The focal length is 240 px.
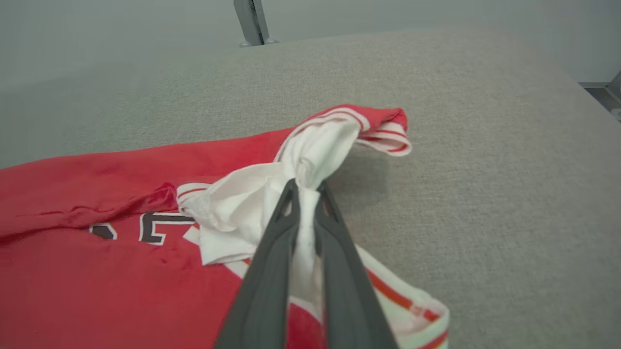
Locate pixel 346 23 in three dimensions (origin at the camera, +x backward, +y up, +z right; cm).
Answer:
(-56.9, 35.8, 8.8)

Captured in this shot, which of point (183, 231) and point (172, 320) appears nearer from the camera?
point (172, 320)

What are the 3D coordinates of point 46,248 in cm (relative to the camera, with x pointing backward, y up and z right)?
(-16.2, -5.7, -19.3)

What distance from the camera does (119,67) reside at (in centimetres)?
36.3

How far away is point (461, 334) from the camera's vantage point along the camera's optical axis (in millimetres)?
123

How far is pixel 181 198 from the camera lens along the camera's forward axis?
0.164 m

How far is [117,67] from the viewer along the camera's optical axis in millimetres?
365

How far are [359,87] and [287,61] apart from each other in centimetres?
10.8

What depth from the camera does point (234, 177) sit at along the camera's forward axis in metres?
0.139

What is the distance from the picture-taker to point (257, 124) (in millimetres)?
224

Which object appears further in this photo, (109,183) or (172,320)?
(109,183)

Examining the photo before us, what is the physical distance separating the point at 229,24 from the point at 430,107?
0.558 meters

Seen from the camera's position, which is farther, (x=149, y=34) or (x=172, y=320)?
(x=149, y=34)

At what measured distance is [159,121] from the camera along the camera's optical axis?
24.6 cm

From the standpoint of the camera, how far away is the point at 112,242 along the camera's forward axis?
162 mm

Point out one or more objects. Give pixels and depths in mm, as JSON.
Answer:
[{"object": "white sleeve", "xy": [233, 203], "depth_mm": 134}, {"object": "table", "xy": [485, 146], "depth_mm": 187}]

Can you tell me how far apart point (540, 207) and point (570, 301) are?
59 millimetres

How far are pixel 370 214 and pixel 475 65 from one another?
0.219 metres
